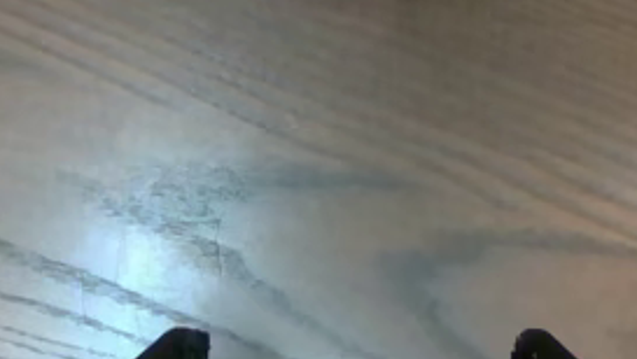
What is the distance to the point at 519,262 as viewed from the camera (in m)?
0.303

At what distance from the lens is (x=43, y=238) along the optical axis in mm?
289

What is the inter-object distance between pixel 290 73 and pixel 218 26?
31mm

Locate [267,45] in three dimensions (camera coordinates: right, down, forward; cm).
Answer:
(-1.9, -4.9, 27.7)

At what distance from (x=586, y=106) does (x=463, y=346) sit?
4.22 inches

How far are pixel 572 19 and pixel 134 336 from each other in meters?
0.207

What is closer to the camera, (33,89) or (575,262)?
(33,89)

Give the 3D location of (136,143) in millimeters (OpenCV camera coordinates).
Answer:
(-67, -14, 283)

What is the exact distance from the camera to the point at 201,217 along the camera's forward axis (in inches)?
11.46

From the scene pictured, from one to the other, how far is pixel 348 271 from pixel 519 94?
0.311 feet

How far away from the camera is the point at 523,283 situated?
30.5 centimetres

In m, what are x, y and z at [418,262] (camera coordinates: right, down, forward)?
(0.040, 0.032, 0.300)

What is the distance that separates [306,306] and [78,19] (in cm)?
13.8

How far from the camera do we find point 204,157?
0.286 m

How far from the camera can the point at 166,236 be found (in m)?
0.292

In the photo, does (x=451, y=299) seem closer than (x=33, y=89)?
No

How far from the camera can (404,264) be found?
0.985 feet

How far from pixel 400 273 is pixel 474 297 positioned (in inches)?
1.26

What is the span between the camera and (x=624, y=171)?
0.297m

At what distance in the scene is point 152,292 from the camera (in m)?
0.297
